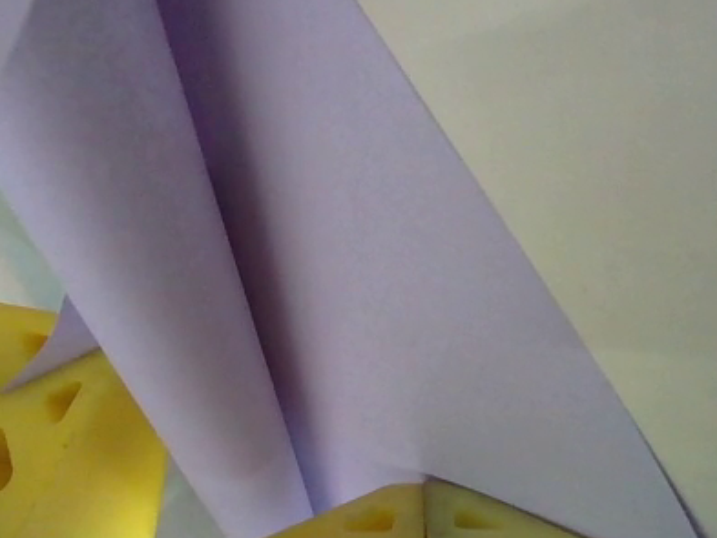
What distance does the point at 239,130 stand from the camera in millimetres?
74

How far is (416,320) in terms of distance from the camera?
0.072 meters

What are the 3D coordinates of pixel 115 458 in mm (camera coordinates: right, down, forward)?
(-38, 30, 117)

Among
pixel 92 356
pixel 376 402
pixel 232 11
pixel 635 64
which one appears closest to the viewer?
pixel 635 64

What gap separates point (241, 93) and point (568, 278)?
36 mm

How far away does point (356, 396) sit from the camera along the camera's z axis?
9.0cm

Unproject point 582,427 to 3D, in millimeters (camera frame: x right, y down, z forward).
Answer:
(21, 15, 65)

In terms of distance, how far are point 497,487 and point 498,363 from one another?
2.1 cm

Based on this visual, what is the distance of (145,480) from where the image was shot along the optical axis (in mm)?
124

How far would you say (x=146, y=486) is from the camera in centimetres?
12.4

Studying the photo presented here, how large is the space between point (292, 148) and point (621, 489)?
4.5 cm

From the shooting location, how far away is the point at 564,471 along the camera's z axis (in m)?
0.070

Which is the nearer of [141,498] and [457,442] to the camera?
[457,442]

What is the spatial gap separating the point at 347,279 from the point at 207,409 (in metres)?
0.027

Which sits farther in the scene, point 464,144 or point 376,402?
point 376,402

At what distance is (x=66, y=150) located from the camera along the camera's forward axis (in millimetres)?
63

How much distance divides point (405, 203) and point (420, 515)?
38 millimetres

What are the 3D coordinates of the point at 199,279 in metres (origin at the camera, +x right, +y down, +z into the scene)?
(-0.017, 0.001, 0.078)

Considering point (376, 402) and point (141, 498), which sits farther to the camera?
point (141, 498)

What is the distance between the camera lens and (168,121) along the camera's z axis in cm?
6.8

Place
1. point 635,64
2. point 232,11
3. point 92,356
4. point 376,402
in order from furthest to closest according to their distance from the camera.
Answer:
point 92,356 > point 376,402 > point 232,11 > point 635,64

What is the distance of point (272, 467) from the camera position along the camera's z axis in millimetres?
105
